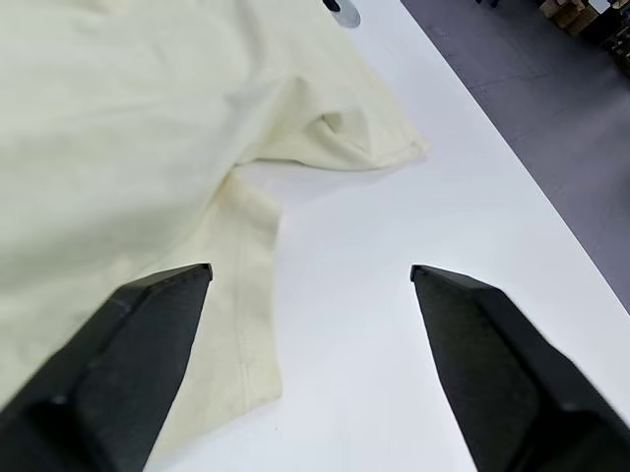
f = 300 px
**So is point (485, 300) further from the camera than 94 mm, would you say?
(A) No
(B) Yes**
A

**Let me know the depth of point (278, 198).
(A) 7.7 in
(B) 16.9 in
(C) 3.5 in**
A

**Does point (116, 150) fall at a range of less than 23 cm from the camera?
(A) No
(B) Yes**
B

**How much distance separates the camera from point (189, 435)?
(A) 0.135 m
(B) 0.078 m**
A

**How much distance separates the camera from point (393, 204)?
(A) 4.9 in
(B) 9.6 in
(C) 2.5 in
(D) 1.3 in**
B

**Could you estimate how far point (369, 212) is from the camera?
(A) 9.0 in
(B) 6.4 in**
A

